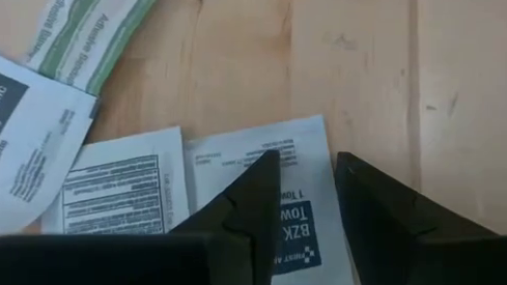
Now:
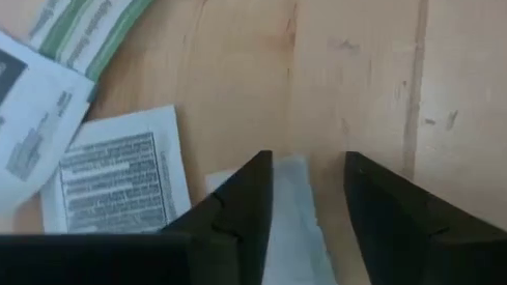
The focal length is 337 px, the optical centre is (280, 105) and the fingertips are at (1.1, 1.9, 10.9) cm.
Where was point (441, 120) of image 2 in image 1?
[442, 106]
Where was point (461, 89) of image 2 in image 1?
[460, 71]
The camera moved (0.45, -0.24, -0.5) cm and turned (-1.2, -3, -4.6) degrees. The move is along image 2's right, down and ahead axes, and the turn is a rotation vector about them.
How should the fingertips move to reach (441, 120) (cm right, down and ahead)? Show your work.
Match in image 1: (442, 106)
Lens distortion: small
Without the rotation = (442, 106) rotated by (1.2, 3, 4.6) degrees = (464, 113)
Disparity in x = 464 - 441 = 23 px
Pixels from centre = 464 - 280 = 184 px
Depth = (focal length * move right - pixels from centre * move ahead) / disparity = (337 * 0.45 - 184 * (-0.5)) / 23 = (151.65 - (-92)) / 23 = 243.65 / 23 = 10.6 cm
Right of the camera = (x - centre x) * depth / focal length = (441 - 280) * 10.6 / 337 = 5.1 cm
Down from the camera = (y - centre y) * depth / focal length = (120 - 105) * 10.6 / 337 = 0.5 cm
From the fingertips = (right, down, depth) - fingertips = (5.1, 0.5, 10.6) - (1.1, 1.9, 10.9) = (4.0, -1.4, -0.3) cm
Is that point where the fingertips would close? maybe
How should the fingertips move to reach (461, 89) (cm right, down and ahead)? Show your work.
Match in image 1: (460, 71)
Lens distortion: small
Without the rotation = (460, 71) rotated by (1.2, 3, 4.6) degrees = (486, 78)
Disparity in x = 486 - 461 = 25 px
Pixels from centre = 486 - 280 = 206 px
Depth = (focal length * move right - pixels from centre * move ahead) / disparity = (337 * 0.45 - 206 * (-0.5)) / 25 = (151.65 - (-103)) / 25 = 254.65 / 25 = 10.2 cm
Right of the camera = (x - centre x) * depth / focal length = (461 - 280) * 10.2 / 337 = 5.5 cm
Down from the camera = (y - centre y) * depth / focal length = (89 - 105) * 10.2 / 337 = -0.5 cm
From the fingertips = (right, down, depth) - fingertips = (5.5, -0.5, 10.2) - (1.1, 1.9, 10.9) = (4.4, -2.4, -0.7) cm
Is that point where the fingertips would close? no
